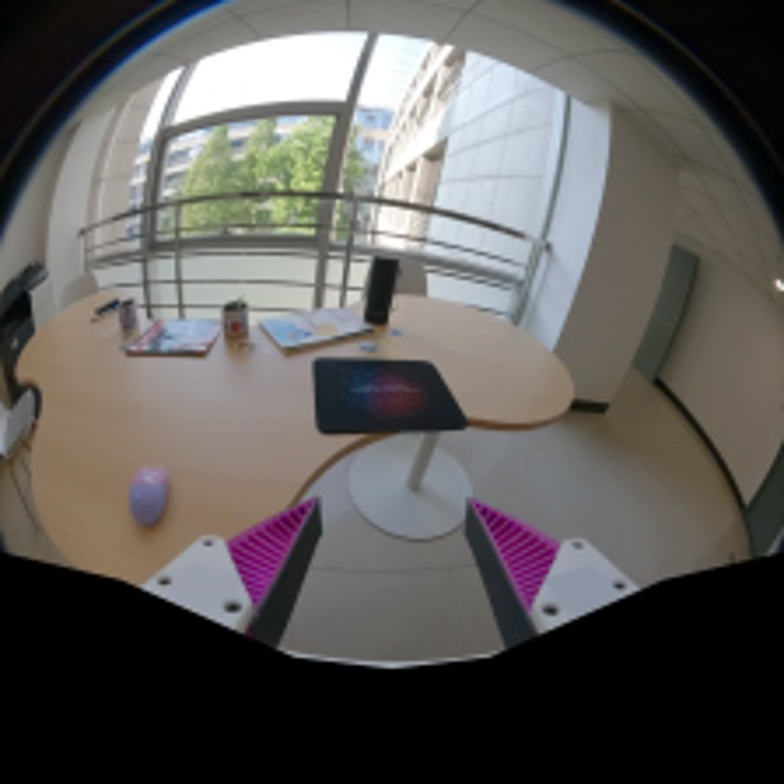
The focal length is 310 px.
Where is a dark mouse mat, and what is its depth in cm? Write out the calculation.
Pixel: (390, 393)
Opposite edges: (316, 395), (449, 395)
Size in the image = 449 - 316 = 133 px
True size: about 28.6 cm
Depth = focal length * true size / size in the image = 310 * 28.6 / 133 = 66.7 cm
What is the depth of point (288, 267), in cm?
189.2
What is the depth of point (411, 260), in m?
1.65
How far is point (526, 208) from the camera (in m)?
1.99
